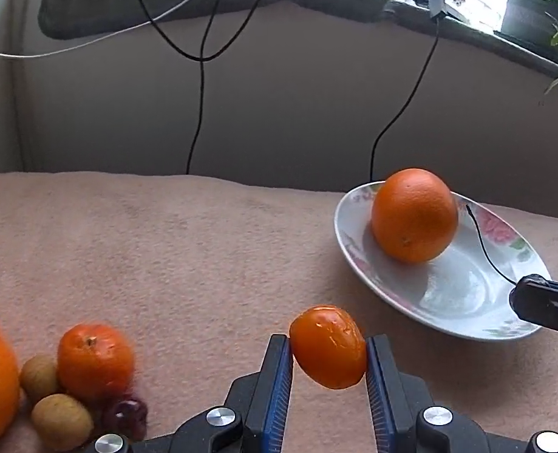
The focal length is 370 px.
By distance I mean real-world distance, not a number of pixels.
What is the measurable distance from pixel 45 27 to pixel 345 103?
15.44 inches

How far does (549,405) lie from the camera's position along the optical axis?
17.4 centimetres

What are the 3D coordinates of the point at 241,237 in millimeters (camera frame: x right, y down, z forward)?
(-28, 8, 277)

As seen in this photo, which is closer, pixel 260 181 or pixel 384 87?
pixel 384 87

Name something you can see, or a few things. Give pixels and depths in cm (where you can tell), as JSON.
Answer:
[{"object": "flowered plate", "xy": [464, 296], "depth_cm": 24.9}, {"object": "small mandarin", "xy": [331, 333], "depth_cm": 10.8}, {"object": "dark red fruit", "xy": [125, 415], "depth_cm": 14.1}, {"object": "potted plant", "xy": [549, 5]}]

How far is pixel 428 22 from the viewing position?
38.4cm

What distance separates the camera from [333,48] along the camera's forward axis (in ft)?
1.307

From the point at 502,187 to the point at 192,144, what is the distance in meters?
0.481

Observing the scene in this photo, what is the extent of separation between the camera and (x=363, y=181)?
49.8 cm

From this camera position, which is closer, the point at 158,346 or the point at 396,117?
the point at 158,346

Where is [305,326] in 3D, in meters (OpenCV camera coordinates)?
(0.008, 0.030, 0.111)

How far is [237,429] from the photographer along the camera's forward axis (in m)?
0.074

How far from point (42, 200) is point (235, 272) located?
18.9 cm

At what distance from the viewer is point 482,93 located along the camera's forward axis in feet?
1.447

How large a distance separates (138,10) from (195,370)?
38.0 centimetres

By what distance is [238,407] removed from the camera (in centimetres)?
8.2

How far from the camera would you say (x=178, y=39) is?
37.9cm

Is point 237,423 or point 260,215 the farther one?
point 260,215
